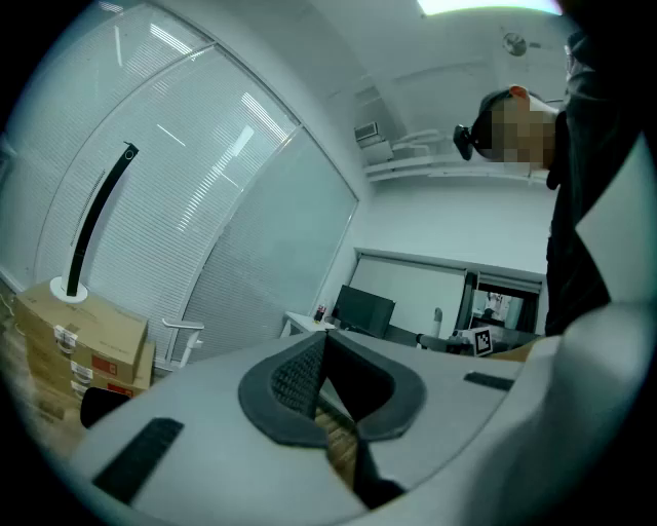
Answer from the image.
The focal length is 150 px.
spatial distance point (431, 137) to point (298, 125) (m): 1.51
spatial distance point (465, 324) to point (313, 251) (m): 1.65
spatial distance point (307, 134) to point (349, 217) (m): 1.02
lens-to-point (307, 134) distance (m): 1.21
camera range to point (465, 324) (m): 1.11
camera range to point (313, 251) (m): 1.51
